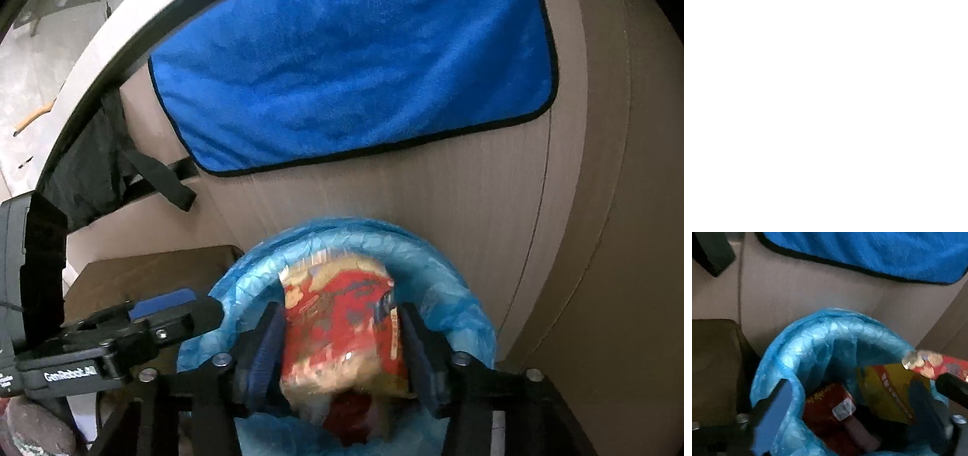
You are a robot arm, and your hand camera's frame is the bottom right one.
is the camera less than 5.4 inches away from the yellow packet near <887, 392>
No
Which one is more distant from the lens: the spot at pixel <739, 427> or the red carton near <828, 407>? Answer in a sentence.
From the camera's viewpoint, the farther of the spot at pixel <739, 427> and the red carton near <828, 407> is the red carton near <828, 407>.
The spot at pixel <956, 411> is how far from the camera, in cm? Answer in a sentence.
The spot at pixel <956, 411> sits 33.5 centimeters from the camera.
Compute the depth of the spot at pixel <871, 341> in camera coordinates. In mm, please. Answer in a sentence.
Measured from the camera, the spot at pixel <871, 341> is 262 millimeters away.
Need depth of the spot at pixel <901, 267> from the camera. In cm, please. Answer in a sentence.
From the lens, the spot at pixel <901, 267> is about 20.7 centimeters away.
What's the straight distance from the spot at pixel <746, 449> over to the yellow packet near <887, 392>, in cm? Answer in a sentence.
The estimated distance from the yellow packet near <887, 392> to the spot at pixel <746, 449> is 20.0 centimeters.
